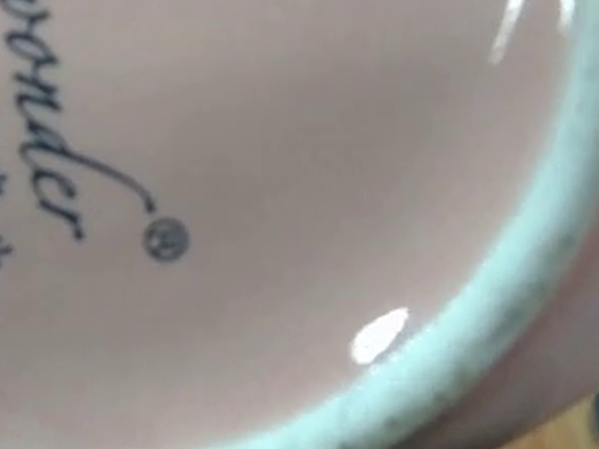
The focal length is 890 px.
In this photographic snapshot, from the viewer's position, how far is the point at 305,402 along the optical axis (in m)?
0.060

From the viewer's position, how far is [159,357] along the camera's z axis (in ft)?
0.191

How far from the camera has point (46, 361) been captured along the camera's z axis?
0.057 meters

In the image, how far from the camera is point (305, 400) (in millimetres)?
60

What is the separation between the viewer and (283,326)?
0.198 ft

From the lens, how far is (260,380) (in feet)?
0.195
